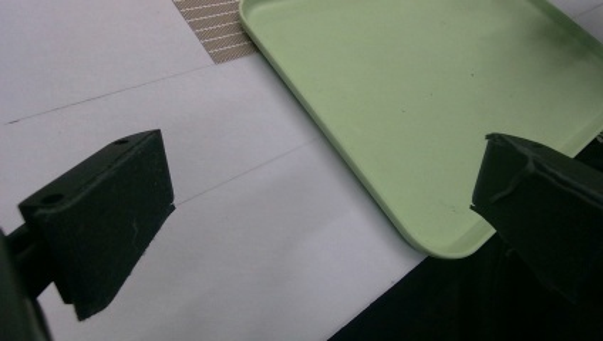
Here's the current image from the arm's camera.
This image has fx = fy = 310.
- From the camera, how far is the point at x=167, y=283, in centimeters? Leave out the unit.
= 15.8
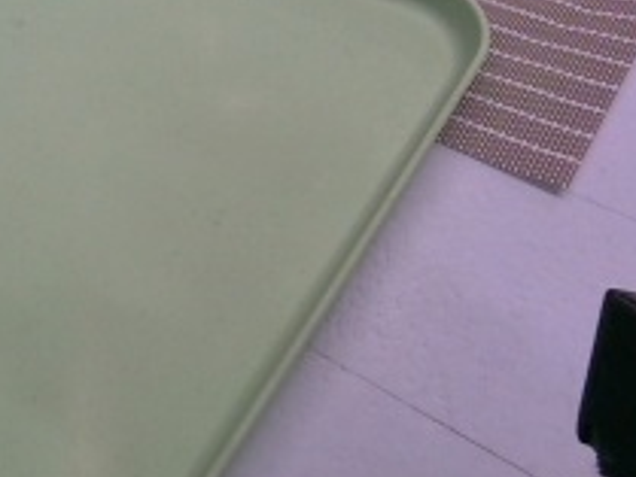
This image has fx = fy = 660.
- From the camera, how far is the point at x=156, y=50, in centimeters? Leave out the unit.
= 24.9
